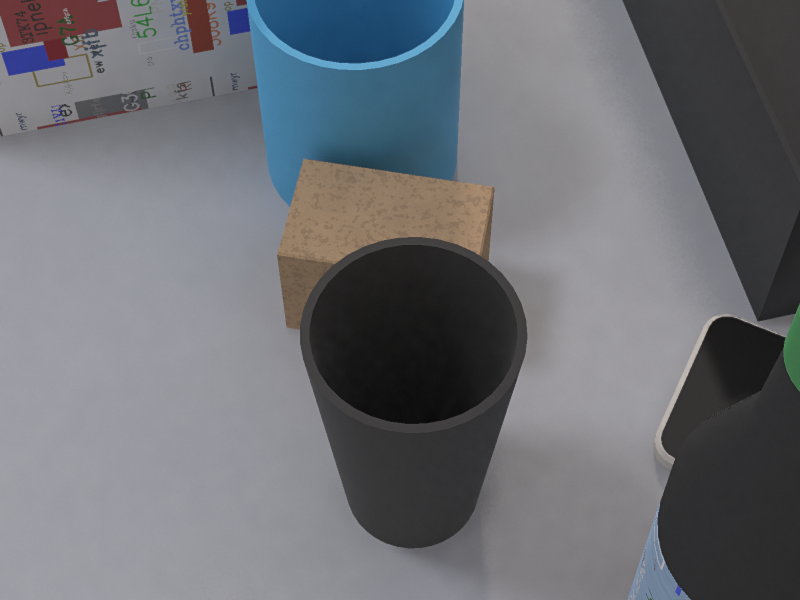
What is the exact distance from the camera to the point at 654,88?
0.667 m

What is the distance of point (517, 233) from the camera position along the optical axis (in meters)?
0.627

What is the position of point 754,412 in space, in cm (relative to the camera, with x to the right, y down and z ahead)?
(8.7, 2.8, 37.7)

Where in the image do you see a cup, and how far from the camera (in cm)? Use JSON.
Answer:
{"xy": [413, 367], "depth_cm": 54.3}

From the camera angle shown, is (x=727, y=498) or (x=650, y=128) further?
(x=650, y=128)

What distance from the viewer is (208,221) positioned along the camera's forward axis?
63.1 cm

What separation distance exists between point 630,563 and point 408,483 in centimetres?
10.5

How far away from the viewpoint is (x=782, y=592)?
1.298ft

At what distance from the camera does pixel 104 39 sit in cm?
62.0

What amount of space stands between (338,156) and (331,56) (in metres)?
0.079

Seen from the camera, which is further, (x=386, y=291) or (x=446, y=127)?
(x=446, y=127)

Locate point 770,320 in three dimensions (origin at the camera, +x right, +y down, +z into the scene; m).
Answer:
(0.146, 0.008, 0.605)

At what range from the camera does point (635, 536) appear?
55.7 centimetres

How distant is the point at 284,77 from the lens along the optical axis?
559mm

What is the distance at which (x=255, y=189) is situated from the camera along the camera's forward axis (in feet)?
2.098

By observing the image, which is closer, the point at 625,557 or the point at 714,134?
the point at 625,557

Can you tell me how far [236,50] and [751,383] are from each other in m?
0.251
